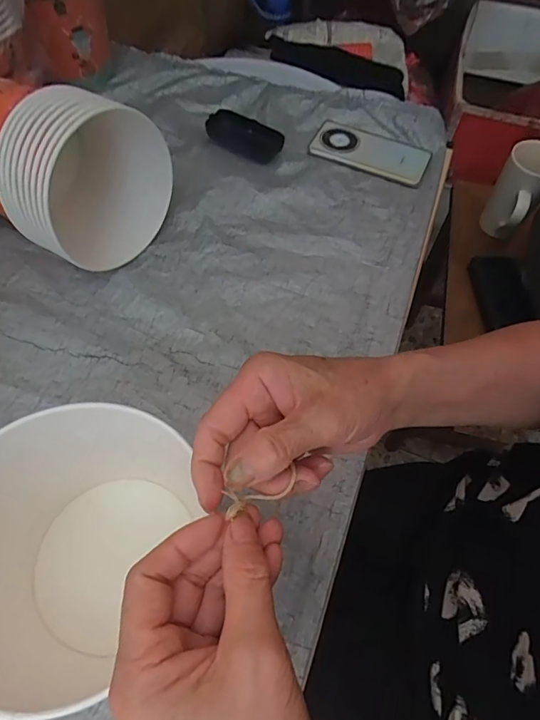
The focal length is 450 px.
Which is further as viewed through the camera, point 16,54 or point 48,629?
point 16,54

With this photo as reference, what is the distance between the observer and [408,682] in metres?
0.354

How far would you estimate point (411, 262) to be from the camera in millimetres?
533

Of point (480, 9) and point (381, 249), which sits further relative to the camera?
point (480, 9)

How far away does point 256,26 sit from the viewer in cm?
112.5

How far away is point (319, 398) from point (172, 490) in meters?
0.210

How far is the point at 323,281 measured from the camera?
0.520 m

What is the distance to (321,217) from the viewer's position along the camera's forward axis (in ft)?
1.864

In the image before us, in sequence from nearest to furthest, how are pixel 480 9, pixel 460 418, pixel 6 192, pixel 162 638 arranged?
pixel 162 638 → pixel 460 418 → pixel 6 192 → pixel 480 9

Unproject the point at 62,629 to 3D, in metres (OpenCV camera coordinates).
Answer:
(-0.154, 0.199, 0.333)

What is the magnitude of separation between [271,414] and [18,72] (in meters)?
0.563

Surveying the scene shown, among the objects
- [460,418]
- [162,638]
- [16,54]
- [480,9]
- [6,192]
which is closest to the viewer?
[162,638]

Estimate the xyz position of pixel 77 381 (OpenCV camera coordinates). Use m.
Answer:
(-0.190, 0.021, 0.444)

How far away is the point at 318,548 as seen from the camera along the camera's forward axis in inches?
14.99

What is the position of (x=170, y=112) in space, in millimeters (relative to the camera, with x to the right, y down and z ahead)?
(-143, -355, 648)

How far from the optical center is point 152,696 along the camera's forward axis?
18.0 cm

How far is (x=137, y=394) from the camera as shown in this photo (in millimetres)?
438

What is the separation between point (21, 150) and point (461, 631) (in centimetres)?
52.8

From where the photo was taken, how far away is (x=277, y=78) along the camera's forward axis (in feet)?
2.373

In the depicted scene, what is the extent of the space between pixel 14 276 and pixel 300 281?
0.320 m

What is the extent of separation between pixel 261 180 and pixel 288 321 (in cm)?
21.5

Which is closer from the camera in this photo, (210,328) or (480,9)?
(210,328)

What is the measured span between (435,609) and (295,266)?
1.201 ft
